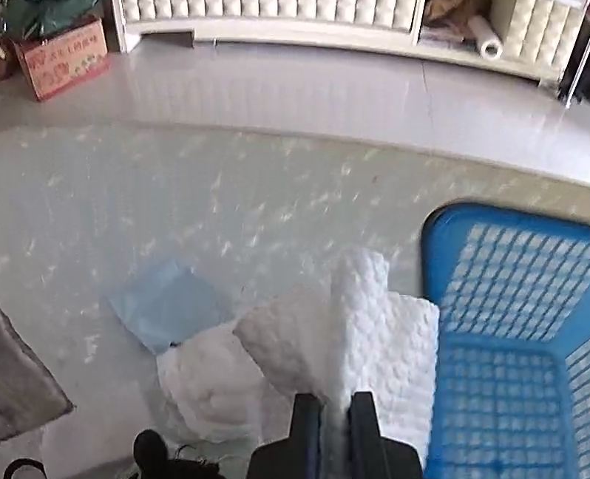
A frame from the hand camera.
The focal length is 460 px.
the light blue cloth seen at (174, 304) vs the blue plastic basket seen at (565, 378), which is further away The light blue cloth.
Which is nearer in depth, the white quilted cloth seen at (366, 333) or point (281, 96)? The white quilted cloth seen at (366, 333).
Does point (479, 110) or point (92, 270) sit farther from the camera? Point (479, 110).
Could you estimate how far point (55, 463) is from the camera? 29.5 centimetres.
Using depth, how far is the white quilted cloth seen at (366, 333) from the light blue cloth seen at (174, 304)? 31.5 centimetres.
